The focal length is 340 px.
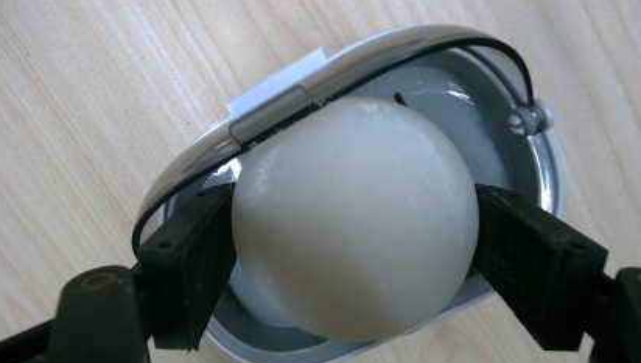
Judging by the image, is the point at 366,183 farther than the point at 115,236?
No

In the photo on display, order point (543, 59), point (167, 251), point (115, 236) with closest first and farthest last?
point (167, 251) → point (543, 59) → point (115, 236)

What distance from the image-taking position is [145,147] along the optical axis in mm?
156

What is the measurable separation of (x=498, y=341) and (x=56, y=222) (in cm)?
22.6

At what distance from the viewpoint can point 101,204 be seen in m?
0.163

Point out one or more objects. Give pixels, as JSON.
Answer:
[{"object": "grey oval dish", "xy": [529, 145]}]

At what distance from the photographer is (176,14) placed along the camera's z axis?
14.3 cm

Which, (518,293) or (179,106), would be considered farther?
(179,106)

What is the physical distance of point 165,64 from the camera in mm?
148

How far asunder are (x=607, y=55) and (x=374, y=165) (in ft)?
0.433

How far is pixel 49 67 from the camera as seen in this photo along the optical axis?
152mm

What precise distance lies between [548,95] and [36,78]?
224 mm

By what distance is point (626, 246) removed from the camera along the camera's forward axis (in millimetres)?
150

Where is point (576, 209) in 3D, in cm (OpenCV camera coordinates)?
(11.4, 1.2, 14.8)

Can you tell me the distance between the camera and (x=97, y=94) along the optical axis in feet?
0.500

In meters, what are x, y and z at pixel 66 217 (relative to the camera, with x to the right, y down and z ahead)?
(-0.125, 0.018, 0.166)

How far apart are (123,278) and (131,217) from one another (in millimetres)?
113

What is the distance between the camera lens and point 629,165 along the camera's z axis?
5.62 inches
